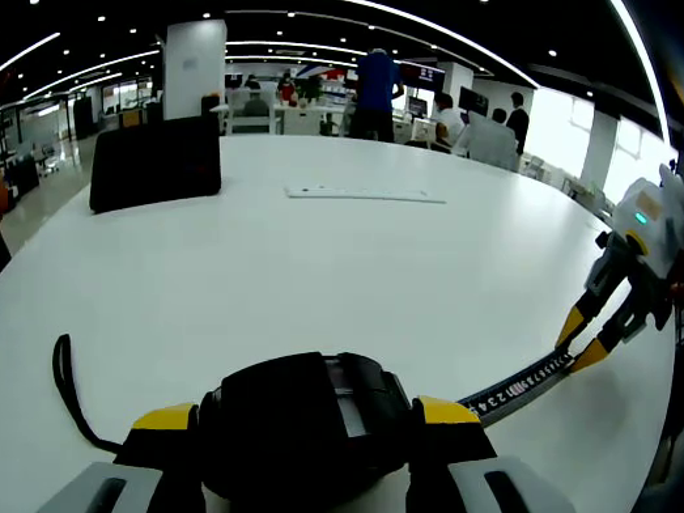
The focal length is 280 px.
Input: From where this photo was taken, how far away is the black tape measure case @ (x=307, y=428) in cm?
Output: Approx. 6.8 centimetres.
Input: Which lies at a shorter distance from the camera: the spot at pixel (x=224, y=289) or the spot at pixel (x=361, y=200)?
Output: The spot at pixel (x=224, y=289).
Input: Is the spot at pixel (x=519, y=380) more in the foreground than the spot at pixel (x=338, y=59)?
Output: Yes.
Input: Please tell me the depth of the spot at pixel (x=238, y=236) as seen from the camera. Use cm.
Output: Approx. 29.5 centimetres.
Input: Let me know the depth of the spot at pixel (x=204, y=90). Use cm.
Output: Approx. 386.2 centimetres.
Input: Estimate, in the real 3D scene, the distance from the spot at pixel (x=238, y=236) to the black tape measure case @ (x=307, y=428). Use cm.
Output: Approx. 26.0 centimetres.
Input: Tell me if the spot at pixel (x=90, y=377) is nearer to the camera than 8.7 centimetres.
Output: No.
